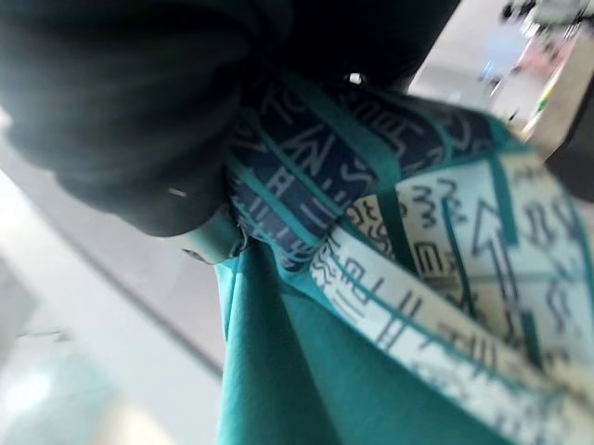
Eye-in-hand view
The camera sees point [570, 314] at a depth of 68 mm.
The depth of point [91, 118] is 50 mm.
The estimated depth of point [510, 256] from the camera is 75 mm.
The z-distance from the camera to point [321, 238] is 75 mm.
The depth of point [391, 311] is 70 mm.
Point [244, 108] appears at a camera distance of 69 mm.
